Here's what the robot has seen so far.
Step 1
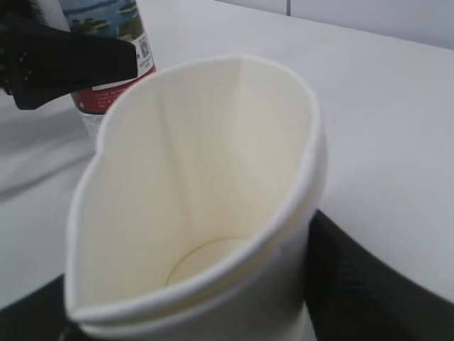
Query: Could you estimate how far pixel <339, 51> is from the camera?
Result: ~0.376 meters
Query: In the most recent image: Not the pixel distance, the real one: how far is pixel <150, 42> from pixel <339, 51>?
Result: ~0.255 meters
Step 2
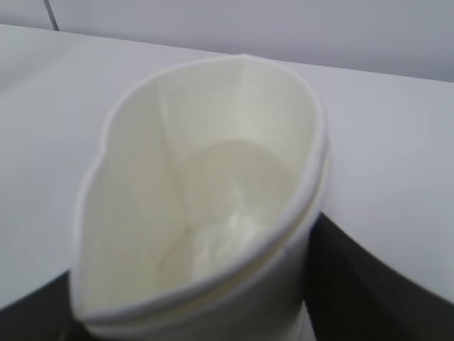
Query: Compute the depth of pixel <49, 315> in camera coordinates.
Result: ~0.066 meters
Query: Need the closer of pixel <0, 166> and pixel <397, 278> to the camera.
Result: pixel <397, 278>
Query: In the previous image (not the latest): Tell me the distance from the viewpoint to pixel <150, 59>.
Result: ~0.254 meters
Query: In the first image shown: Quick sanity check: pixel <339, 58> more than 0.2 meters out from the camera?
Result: yep
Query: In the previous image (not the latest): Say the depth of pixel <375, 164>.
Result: ~0.226 meters
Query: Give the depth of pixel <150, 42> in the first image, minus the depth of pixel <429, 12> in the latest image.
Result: 0.236 meters
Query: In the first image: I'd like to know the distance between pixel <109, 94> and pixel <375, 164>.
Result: ~0.182 meters
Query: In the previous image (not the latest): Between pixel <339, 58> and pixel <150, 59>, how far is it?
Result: ~0.206 meters
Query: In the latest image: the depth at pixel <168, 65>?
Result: ~0.310 meters
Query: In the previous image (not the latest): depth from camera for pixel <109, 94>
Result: ~0.237 meters
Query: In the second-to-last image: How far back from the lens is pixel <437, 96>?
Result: ~0.281 meters
